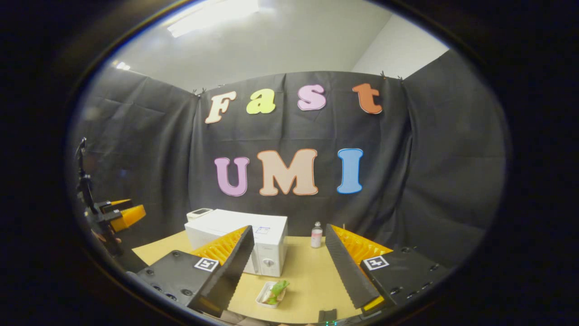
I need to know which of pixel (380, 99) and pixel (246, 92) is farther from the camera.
pixel (246, 92)

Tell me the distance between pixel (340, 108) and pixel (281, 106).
about 40.7 centimeters

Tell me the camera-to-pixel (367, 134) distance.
about 82.8 centimeters

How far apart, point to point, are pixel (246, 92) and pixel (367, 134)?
about 97.7 centimeters

